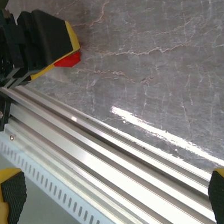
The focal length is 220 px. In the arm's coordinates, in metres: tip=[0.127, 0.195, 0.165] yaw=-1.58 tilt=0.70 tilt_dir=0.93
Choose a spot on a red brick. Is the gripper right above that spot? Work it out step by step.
Red brick: at (68, 60)
Spot straight below the gripper: (203, 121)
Gap right in the image ≈ -0.169 m
Gap up in the image ≈ 0.067 m
Image right, in the arm's axes = (cos(yaw), sin(yaw)) = (cos(-1.58), sin(-1.58)) = (-0.009, -1.000)
Image up, in the arm's axes = (-sin(yaw), cos(yaw)) = (1.000, -0.009)
Move = gap right · image right + gap up · image up = -0.169 · (-0.009, -1.000) + 0.067 · (1.000, -0.009) = (0.069, 0.168) m
Target = tip + move = (0.127, 0.195) + (0.069, 0.168) = (0.196, 0.363) m
Length of the move = √(0.069² + 0.168²) = 0.182 m
Lined up (within 0.02 m)? 0.182 ≥ 0.02, so no
